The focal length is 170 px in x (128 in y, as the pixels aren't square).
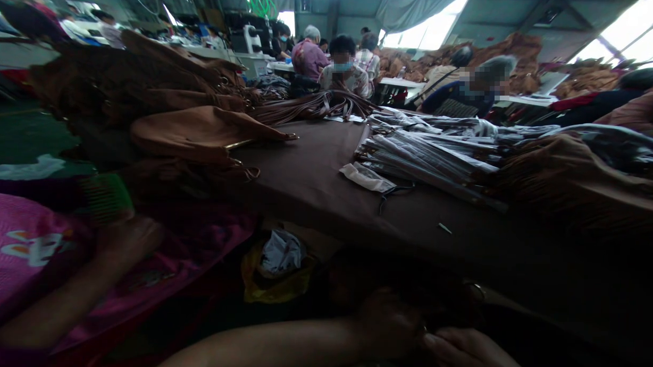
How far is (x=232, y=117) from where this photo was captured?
1.817 feet

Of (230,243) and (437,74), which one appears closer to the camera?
(230,243)

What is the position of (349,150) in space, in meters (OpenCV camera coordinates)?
(0.082, -0.154, 0.576)

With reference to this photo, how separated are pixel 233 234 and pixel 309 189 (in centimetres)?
35.6

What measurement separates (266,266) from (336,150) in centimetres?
64.1

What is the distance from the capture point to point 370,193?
1.388ft

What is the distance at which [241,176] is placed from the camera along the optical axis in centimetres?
42.7

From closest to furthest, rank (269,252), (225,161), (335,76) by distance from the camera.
(225,161)
(269,252)
(335,76)

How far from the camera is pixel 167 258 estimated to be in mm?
408

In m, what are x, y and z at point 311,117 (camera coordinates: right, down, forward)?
(-0.067, -0.408, 0.758)

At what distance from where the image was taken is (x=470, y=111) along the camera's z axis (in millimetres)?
1150

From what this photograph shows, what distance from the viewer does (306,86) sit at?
1016 millimetres

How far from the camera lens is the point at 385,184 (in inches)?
17.32

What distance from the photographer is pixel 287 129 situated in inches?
27.06

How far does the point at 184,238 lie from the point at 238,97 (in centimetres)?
67.6

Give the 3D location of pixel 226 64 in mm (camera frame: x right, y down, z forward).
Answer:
(-463, -732, 757)

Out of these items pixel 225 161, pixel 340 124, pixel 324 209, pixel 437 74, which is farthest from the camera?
pixel 437 74

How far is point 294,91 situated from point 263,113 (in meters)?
0.48

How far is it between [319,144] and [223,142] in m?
0.30

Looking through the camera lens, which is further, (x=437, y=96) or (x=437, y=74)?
(x=437, y=74)

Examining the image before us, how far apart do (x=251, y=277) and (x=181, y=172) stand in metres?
0.55

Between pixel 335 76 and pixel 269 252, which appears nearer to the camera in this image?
pixel 269 252

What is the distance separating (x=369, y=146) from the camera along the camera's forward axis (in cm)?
53.8
